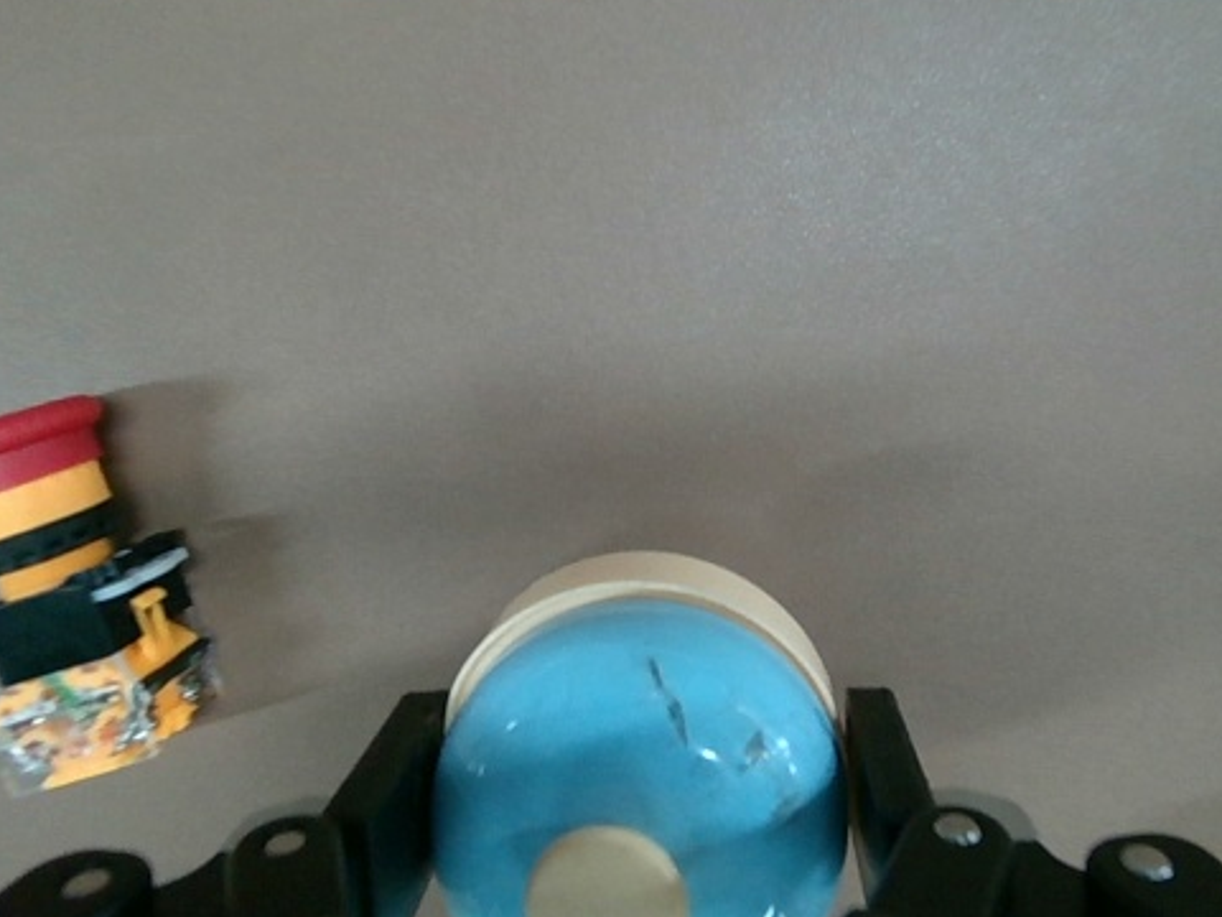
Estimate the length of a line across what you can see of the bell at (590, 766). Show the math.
Physical size ≈ 5.5 cm
Endpoints: (439, 766), (843, 766)
Size in the image = 843 − 439 = 404 px
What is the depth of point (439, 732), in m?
0.14
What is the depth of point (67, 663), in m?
0.20
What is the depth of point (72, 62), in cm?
21.8
